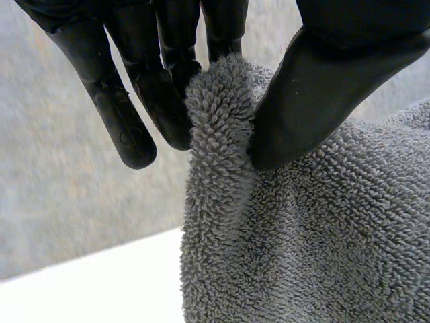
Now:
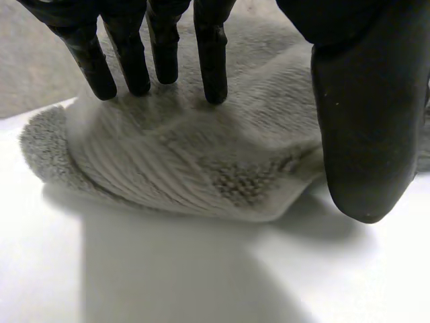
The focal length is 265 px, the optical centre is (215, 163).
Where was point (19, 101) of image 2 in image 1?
[71, 249]
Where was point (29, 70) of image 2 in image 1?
[87, 223]
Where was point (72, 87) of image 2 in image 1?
[120, 236]
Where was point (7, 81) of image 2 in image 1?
[67, 233]
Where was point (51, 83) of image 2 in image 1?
[103, 233]
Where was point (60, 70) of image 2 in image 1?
[113, 222]
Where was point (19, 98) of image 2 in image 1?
[72, 247]
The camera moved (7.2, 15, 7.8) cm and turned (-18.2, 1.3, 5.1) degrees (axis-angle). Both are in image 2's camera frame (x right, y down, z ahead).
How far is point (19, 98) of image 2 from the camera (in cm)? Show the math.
Match in image 1: (72, 247)
Lens distortion: small
Without the rotation = (72, 247) rotated by (18.2, -1.3, -5.1) degrees = (76, 173)
Shift in y = 173 - 98 = 75 px
Pixels from centre = 173 - 163 = 10 px
Depth = (focal length · move down - pixels from centre · move ahead) / shift = (265 · 15 - 10 · 7.8) / 75 = (3975 - 78) / 75 = 3897 / 75 = 52.0 cm
